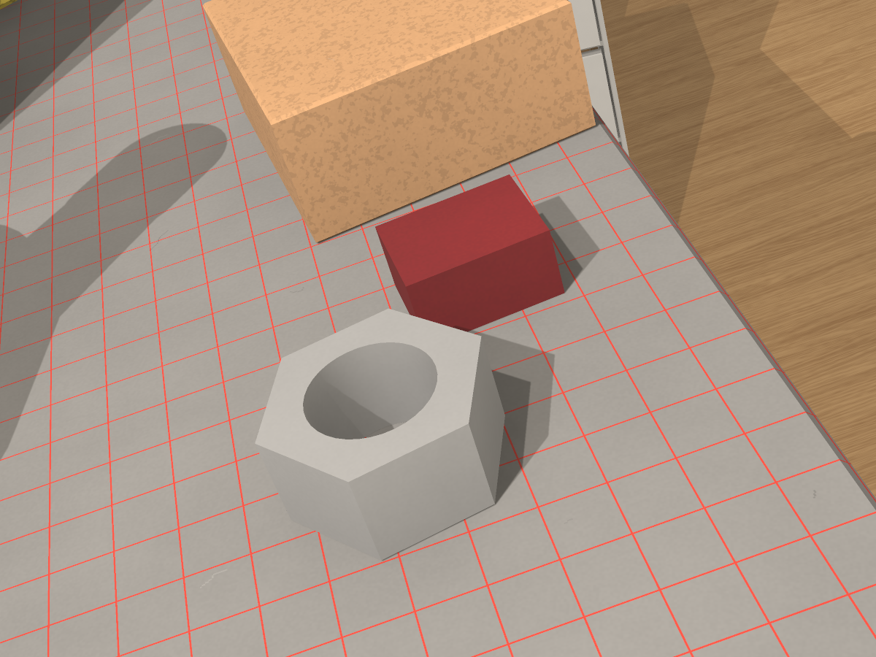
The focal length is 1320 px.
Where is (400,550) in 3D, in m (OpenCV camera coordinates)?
(-0.007, 0.039, 0.229)

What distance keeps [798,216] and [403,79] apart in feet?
4.701

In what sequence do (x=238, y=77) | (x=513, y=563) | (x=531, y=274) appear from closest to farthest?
(x=513, y=563)
(x=531, y=274)
(x=238, y=77)

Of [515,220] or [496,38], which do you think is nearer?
[515,220]

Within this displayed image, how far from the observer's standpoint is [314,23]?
32.1 cm

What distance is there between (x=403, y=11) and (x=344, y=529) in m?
0.139

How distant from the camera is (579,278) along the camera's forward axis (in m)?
0.275

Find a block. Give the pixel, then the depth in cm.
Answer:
[472,257], 26.2 cm

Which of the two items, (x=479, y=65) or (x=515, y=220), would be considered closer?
(x=515, y=220)

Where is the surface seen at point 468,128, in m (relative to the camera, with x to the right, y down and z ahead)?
(0.007, -0.047, 0.306)

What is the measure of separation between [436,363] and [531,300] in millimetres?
44

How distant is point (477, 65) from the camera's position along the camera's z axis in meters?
0.298

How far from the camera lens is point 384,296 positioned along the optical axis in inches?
11.31

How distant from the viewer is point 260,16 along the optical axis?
0.332 metres

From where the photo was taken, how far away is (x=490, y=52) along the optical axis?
0.974 feet

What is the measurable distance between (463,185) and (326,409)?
0.292 ft

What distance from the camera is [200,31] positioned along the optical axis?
0.419 m

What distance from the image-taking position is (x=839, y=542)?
0.208 metres
